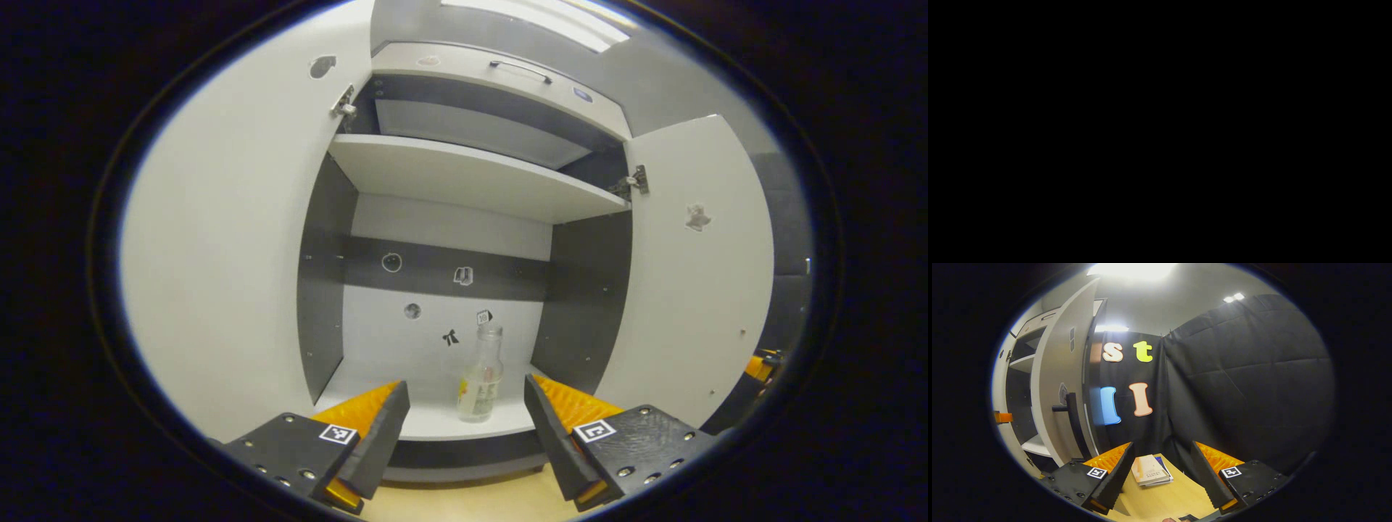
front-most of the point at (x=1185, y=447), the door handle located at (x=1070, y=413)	the door handle located at (x=1070, y=413)
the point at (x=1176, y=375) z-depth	103.6 centimetres
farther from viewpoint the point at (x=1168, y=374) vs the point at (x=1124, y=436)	the point at (x=1168, y=374)
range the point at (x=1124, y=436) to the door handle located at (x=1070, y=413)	92.0 centimetres
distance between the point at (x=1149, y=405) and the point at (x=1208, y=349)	74.1 centimetres
